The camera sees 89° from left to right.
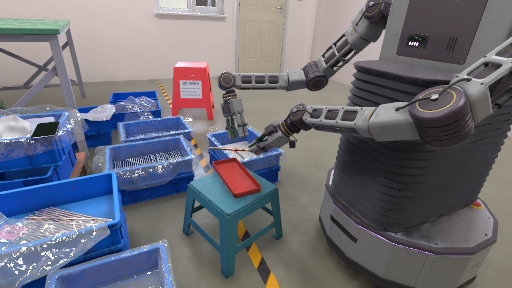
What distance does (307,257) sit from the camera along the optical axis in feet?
3.413

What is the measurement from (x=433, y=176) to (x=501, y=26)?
0.403m

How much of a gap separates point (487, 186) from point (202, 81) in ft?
6.982

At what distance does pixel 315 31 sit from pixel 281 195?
12.851 ft

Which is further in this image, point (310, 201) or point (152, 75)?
point (152, 75)

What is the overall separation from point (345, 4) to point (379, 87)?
3.735 m

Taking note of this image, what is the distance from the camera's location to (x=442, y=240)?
0.802 meters

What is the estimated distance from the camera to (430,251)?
0.771m

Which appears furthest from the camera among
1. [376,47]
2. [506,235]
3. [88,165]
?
[376,47]

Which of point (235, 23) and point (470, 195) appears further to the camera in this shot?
point (235, 23)

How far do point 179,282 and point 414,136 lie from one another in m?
0.869

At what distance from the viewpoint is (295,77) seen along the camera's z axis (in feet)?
3.758

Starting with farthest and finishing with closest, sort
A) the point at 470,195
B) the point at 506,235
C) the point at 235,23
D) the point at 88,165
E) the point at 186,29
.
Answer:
the point at 235,23, the point at 186,29, the point at 88,165, the point at 506,235, the point at 470,195

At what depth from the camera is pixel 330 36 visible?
4.196m

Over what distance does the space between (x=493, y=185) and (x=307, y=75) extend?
1407 millimetres

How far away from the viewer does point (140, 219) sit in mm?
1191

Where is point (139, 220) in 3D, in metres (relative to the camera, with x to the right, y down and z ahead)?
(-0.528, 0.347, 1.184)

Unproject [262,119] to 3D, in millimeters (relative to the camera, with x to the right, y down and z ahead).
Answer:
(61, -230, 2456)

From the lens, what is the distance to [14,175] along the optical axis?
123.4cm

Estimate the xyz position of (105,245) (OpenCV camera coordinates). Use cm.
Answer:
(-44.8, 30.2, 77.7)

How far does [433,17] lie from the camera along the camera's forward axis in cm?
73.4

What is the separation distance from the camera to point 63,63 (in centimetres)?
141.5

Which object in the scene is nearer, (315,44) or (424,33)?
(424,33)
